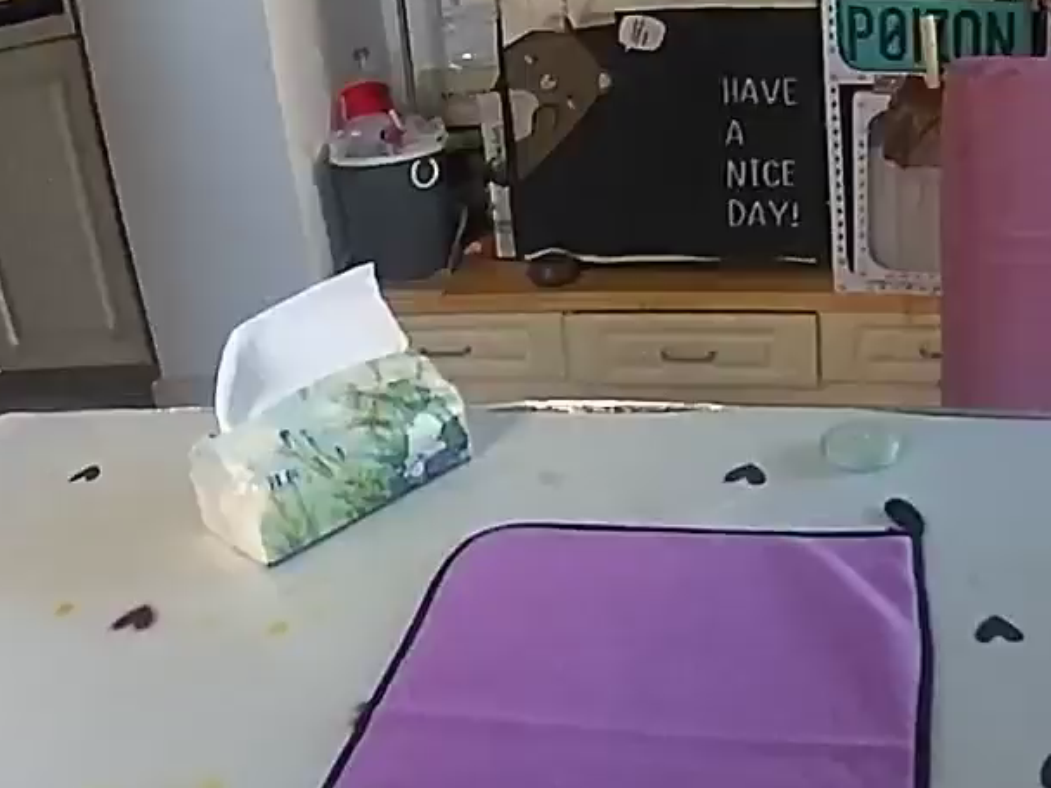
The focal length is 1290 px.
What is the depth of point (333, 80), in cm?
247.0
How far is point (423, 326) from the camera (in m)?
2.501
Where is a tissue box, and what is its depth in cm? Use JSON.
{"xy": [362, 437], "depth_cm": 82.4}
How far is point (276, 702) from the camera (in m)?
0.696
